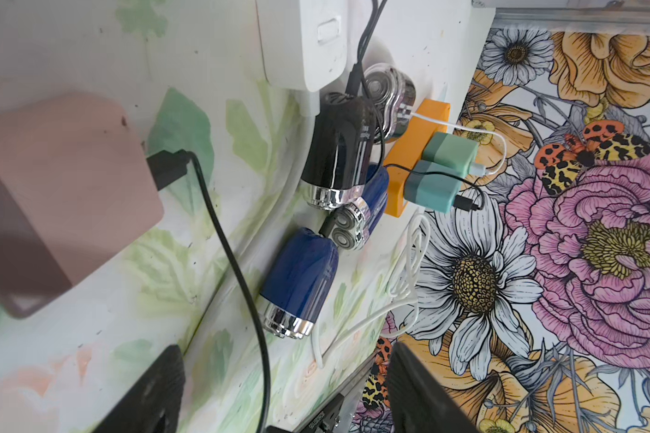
A puck slides from the pink adapter near 38,202 horizontally toward the left border of the image. Will it go over the image's central vertical line? no
If a scanner read the photo column by column starting from the right, which would it reach first: the white power strip near 301,2 or the orange strip near 416,150? the orange strip
To reach the pink adapter near 38,202 starting at the white power strip near 301,2, which would be the wrong way to move in the image, right or left? right
With pixel rows counted downward from the top edge, which has the larger row number, the orange strip near 416,150 or the white power strip near 301,2? the orange strip
